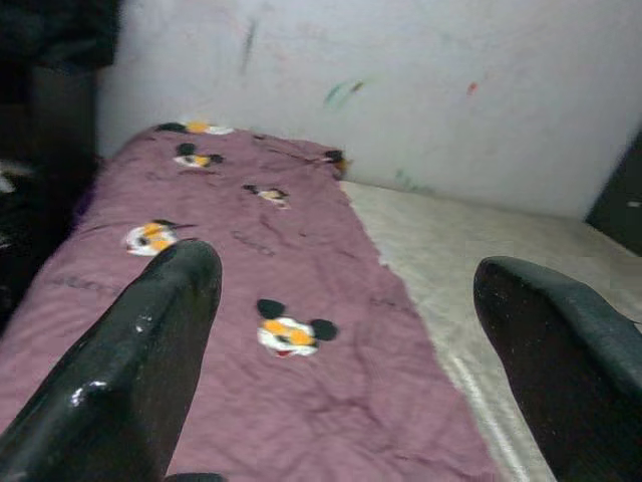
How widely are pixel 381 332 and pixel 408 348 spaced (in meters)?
0.052

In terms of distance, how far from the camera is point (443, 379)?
620 millimetres

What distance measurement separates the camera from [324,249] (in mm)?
893

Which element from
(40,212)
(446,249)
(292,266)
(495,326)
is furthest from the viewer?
(446,249)

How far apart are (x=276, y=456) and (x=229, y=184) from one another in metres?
0.713

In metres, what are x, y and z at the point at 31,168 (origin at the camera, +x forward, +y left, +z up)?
(0.890, 0.649, 0.162)

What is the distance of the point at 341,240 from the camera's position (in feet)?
3.094

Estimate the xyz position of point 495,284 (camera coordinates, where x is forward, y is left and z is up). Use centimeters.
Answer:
(9.3, -3.8, -1.0)

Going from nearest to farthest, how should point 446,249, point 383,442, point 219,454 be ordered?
point 219,454, point 383,442, point 446,249

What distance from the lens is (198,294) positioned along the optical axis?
84 mm

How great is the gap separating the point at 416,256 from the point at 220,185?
1.714ft

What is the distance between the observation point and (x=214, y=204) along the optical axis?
931mm

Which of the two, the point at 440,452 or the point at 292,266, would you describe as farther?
the point at 292,266

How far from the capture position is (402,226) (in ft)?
3.860

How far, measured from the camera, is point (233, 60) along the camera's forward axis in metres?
1.176

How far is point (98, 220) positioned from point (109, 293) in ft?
0.757

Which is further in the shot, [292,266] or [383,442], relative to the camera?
[292,266]

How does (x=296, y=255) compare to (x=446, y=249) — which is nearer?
(x=296, y=255)

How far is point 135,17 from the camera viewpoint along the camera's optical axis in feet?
3.534

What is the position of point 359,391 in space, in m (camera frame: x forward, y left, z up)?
(0.574, -0.046, -0.210)

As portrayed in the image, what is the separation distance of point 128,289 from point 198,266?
0.016m

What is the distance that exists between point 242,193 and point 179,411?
95.7 centimetres

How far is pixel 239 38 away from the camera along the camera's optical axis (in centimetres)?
115.2
